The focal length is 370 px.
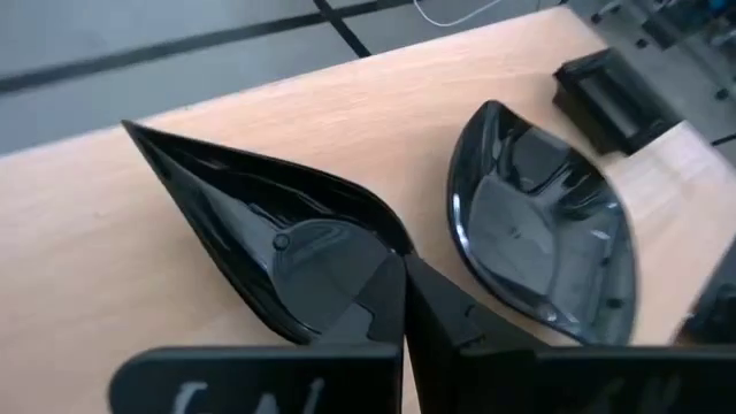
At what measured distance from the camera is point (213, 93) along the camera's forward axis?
4.250 ft

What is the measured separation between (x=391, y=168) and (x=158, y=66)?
4.670 ft

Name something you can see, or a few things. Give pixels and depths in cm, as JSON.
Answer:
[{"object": "teardrop plate", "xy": [270, 235], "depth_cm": 12.5}]

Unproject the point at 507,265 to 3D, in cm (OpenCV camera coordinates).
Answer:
(5.2, 2.1, 14.1)

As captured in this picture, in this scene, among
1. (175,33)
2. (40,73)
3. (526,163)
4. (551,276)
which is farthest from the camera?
(175,33)

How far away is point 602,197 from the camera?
0.162m

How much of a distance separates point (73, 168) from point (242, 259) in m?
0.063

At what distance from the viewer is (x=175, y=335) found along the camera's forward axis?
0.355 feet

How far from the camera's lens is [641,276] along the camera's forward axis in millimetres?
180

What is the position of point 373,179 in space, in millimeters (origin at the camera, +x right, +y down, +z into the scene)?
(1, -13, 155)

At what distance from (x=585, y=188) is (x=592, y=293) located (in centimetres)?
4.8

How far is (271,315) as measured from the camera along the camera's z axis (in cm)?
11.5

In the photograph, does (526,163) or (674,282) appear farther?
(674,282)

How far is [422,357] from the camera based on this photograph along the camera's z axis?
7.9 cm

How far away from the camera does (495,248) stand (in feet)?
0.470

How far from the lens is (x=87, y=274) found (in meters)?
0.108

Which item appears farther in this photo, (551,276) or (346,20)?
(346,20)

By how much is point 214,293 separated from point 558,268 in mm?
127
